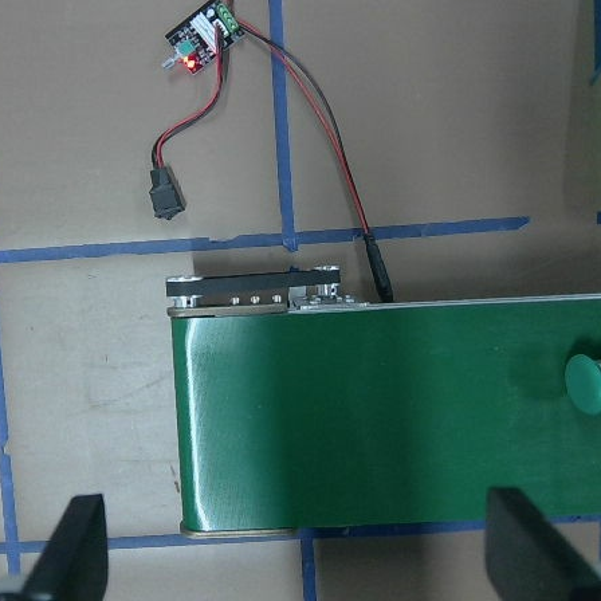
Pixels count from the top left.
For the fingertips to be even with the green cap near x=585, y=378, the arm must advance 0.245 meters.
The lateral correction needed for the green cap near x=585, y=378 is to the right.
